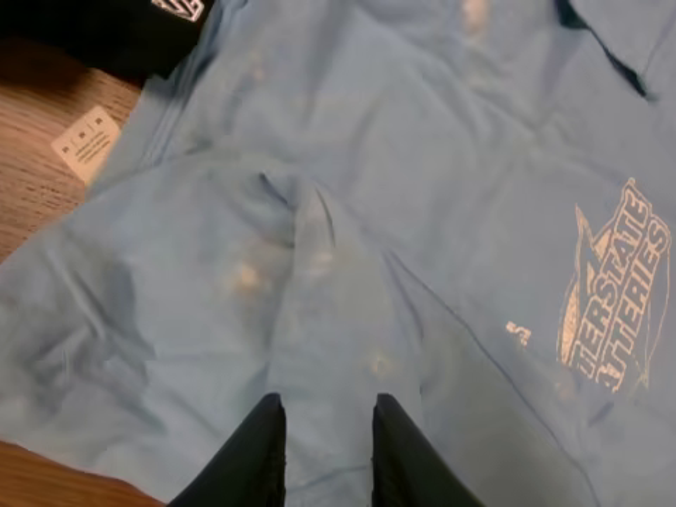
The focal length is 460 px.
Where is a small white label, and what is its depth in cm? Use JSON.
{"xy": [83, 145], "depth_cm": 18.6}
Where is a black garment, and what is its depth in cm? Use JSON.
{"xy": [130, 40], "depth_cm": 17.6}
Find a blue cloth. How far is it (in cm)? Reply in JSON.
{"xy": [406, 213], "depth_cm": 20.6}
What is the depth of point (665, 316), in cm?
22.3
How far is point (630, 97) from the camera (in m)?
0.23
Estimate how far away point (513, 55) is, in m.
0.22
